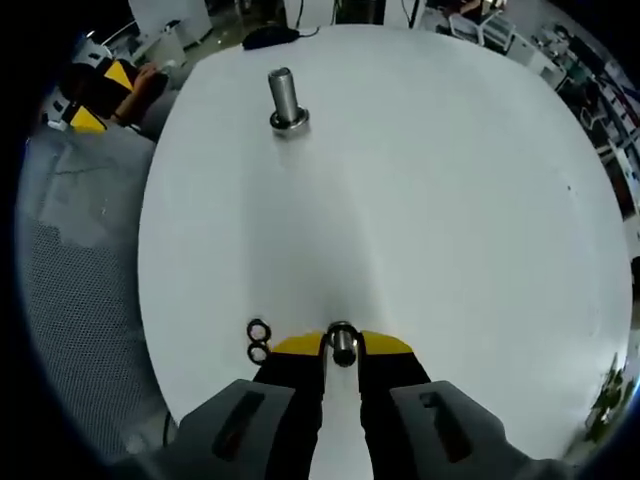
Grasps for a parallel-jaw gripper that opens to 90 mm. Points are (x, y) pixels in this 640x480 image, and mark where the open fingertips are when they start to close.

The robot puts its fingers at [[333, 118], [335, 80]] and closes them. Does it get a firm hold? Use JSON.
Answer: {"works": false, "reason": "misses"}

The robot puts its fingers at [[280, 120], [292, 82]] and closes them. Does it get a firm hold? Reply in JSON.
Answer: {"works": true}

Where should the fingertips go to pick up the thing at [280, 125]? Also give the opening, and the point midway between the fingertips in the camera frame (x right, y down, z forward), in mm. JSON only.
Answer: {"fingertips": [[269, 97], [302, 104]], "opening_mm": 36, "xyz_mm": [-42, -116, 146]}

